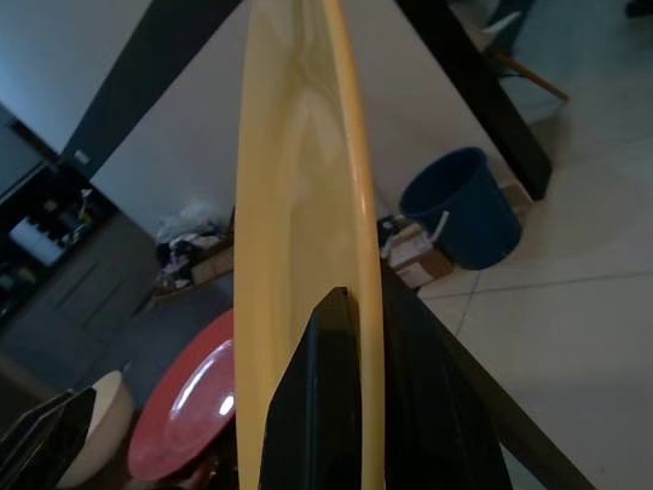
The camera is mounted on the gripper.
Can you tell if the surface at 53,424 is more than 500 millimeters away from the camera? No.
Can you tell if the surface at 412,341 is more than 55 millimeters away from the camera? Yes.
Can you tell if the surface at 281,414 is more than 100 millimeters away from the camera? No.
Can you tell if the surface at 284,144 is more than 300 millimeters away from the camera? No.
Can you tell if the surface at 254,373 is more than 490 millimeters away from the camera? No.
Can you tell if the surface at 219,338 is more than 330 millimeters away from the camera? Yes.
